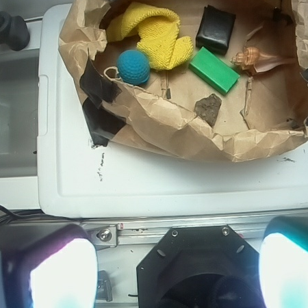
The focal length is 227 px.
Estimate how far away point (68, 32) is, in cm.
20.7
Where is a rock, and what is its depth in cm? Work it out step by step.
Location: (208, 108)
Edges: (199, 99), (217, 113)
Span in pixels = √((217 - 199)² + (113 - 99)²) = 23 px
Physical span ≈ 2.8 cm
Distance from the camera = focal length × physical span / span in pixels = 227 × 2.8 / 23 = 27.6 cm
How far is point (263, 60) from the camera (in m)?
0.276
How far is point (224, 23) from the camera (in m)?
0.281
